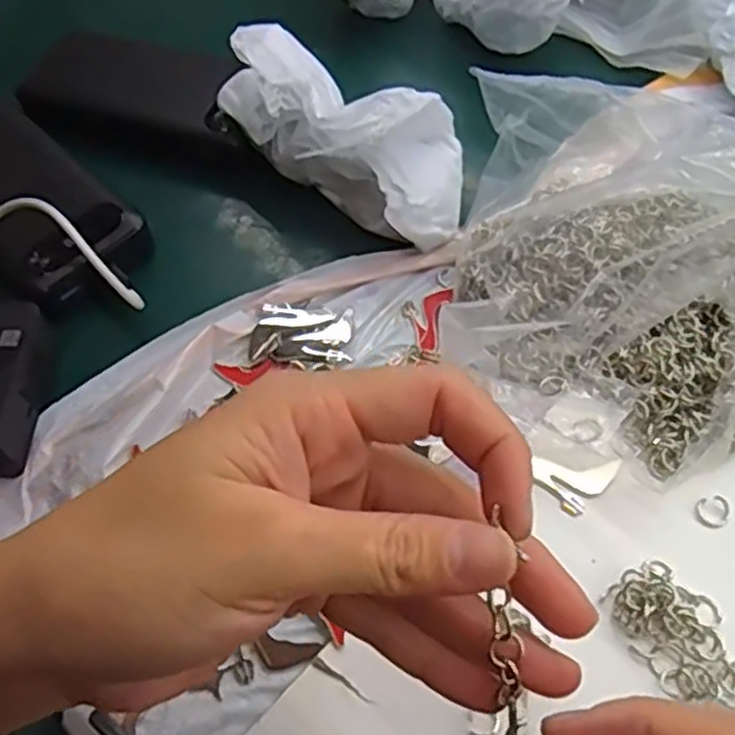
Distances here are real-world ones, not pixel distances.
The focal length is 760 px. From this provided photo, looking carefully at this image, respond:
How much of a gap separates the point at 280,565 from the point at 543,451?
0.197m

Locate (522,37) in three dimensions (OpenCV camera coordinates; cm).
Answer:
(9.7, -20.7, 47.7)

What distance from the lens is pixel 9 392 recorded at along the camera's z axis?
34.2 centimetres

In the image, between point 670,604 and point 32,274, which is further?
point 32,274

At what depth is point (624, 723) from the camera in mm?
158

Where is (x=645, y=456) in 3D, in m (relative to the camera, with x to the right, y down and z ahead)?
(0.121, 0.039, 0.330)

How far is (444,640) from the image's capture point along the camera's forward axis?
19.3 centimetres

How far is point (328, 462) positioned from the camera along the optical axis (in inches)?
7.26

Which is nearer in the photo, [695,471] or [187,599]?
[187,599]

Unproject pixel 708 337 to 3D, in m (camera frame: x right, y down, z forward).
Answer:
(0.155, -0.014, 0.344)

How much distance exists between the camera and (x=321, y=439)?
0.178 meters

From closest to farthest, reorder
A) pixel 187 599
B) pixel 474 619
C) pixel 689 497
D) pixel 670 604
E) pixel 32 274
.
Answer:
pixel 187 599, pixel 474 619, pixel 670 604, pixel 689 497, pixel 32 274

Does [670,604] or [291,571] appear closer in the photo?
[291,571]

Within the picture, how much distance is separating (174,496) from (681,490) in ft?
0.794

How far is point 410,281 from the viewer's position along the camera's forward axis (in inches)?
15.55

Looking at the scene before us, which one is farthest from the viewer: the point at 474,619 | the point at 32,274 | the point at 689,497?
the point at 32,274

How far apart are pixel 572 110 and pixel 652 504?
0.745 feet

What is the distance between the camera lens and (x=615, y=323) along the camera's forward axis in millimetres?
349

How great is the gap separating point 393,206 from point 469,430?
8.38 inches

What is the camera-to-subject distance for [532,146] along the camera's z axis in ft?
1.383

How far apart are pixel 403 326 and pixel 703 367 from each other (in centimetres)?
14.2

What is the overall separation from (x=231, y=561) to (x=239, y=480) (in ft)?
0.059

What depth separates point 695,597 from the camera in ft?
0.978
